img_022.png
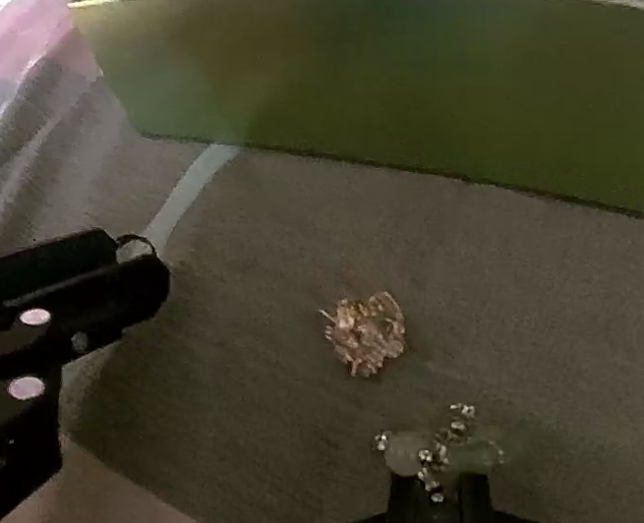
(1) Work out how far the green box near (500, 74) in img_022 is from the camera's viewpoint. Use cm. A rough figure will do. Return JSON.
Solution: {"result_cm": 15}
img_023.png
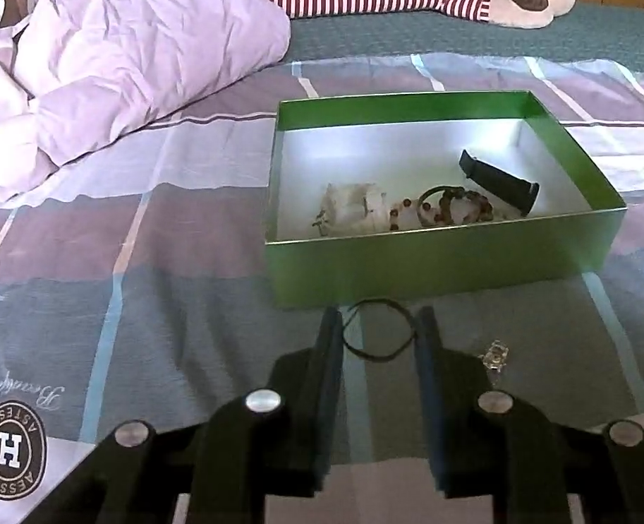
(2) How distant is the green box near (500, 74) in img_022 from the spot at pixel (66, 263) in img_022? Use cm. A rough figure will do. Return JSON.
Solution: {"result_cm": 13}
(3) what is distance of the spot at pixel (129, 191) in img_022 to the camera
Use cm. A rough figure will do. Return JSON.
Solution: {"result_cm": 24}
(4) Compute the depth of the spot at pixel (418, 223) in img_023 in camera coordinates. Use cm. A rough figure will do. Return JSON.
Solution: {"result_cm": 38}
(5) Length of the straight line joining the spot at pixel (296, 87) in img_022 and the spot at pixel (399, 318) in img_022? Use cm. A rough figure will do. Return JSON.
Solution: {"result_cm": 8}
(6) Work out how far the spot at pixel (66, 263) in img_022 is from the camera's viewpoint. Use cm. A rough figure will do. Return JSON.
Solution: {"result_cm": 17}
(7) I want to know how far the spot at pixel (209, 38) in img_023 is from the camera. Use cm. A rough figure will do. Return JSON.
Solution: {"result_cm": 54}
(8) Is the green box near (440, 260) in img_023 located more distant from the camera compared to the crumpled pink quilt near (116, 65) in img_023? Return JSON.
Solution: {"result": false}
